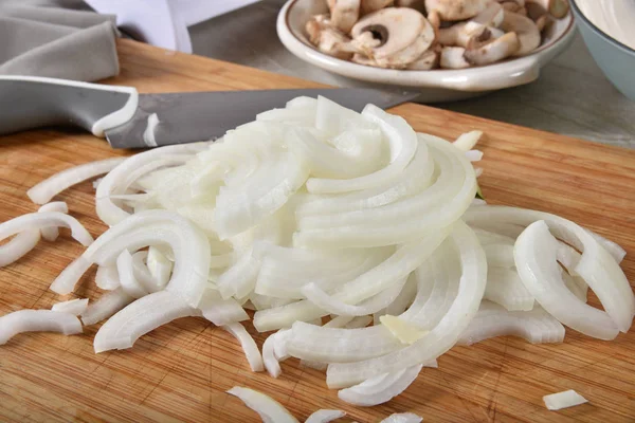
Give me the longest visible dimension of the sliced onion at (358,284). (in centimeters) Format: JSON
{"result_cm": 7.7}
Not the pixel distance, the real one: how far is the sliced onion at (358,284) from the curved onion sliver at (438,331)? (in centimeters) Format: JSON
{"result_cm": 3.4}
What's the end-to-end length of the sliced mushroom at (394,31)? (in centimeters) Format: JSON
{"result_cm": 4.2}
